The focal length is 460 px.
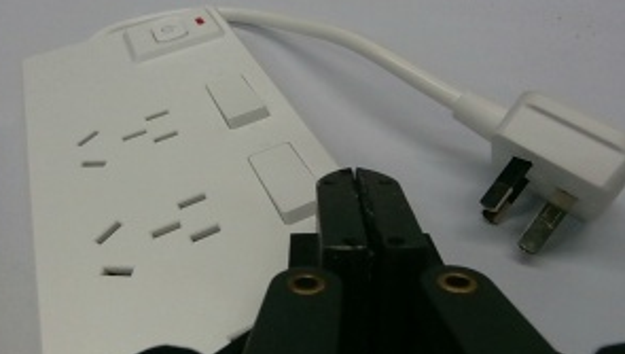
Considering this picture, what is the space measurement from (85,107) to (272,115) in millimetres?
69

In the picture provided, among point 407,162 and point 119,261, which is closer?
point 119,261

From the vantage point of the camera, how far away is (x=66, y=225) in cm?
12.6

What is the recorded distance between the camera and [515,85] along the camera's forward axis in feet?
0.627

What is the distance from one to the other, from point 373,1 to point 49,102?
0.169 metres

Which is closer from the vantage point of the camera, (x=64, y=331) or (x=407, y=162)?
(x=64, y=331)

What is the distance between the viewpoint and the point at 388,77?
20.3 cm

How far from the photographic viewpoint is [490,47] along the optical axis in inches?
8.34

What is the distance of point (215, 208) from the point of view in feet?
0.408

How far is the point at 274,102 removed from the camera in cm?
15.5

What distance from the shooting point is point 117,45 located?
19.1 centimetres

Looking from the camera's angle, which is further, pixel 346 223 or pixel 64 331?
pixel 64 331

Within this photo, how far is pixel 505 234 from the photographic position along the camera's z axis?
142mm

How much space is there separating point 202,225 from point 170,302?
0.073ft

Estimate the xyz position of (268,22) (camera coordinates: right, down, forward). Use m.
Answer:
(-0.022, -0.076, 0.226)

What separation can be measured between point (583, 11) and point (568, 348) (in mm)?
182

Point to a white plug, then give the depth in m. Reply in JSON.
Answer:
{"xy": [558, 151], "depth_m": 0.121}

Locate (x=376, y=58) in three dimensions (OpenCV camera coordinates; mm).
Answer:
(23, -44, 171)
